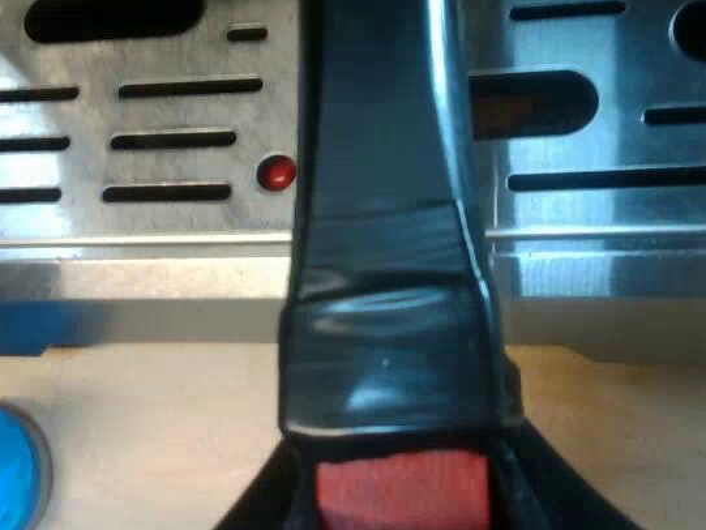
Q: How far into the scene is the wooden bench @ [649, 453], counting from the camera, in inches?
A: roughly 8.9 in
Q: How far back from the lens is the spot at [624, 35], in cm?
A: roughly 19.7 cm
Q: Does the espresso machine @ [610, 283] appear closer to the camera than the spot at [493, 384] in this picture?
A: nope
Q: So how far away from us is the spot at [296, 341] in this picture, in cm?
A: roughly 9.0 cm
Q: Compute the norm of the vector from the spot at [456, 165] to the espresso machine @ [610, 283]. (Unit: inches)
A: roughly 4.2 in
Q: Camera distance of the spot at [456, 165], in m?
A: roughly 0.092 m
